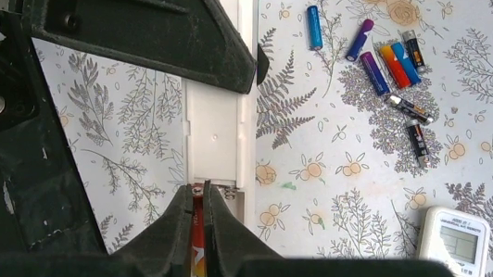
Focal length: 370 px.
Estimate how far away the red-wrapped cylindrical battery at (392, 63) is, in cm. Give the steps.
Real size ≈ 4.1 cm
Edge pixels: (383, 47), (405, 86)
Size in the image = √((405 − 383)² + (86 − 47)²) = 45 px
Depth = focal length × real size ÷ size in the image = 370 × 4.1 ÷ 45 = 33.7 cm
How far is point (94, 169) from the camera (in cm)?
33.3
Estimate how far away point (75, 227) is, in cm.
32.5
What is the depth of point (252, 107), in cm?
14.7
